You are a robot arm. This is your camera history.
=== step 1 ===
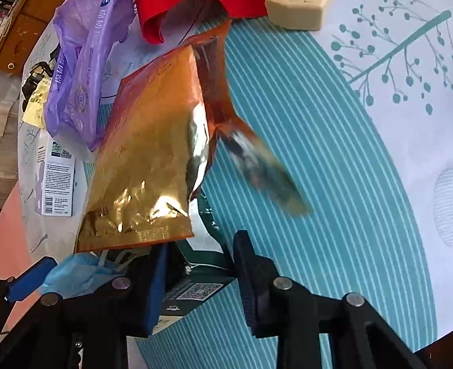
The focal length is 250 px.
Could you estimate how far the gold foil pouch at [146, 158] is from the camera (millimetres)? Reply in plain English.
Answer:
The depth is 88 millimeters.
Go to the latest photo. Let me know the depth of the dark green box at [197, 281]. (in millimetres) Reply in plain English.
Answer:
I'd estimate 99 millimeters.
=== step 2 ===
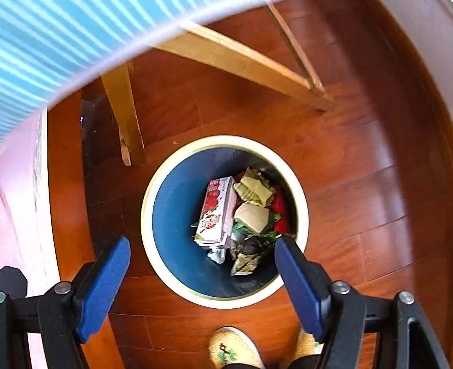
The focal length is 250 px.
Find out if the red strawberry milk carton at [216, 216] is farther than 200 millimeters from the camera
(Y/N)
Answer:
Y
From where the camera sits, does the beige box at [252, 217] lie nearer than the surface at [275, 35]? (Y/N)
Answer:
Y
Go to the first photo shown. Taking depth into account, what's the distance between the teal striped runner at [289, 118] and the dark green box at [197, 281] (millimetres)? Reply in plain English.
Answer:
Just about 91 millimeters.
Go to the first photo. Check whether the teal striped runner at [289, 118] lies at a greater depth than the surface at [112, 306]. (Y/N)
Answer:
Y
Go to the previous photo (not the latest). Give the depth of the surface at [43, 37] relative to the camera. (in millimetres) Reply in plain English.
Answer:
338 millimeters, roughly.
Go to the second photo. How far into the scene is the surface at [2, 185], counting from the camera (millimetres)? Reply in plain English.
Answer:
277 millimeters from the camera.
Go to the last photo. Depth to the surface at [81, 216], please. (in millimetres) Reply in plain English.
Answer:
Maybe 470 millimeters.
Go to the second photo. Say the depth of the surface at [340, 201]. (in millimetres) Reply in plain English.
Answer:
486 millimeters.
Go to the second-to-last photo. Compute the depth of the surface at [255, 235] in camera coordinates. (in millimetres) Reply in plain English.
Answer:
About 129 millimeters.
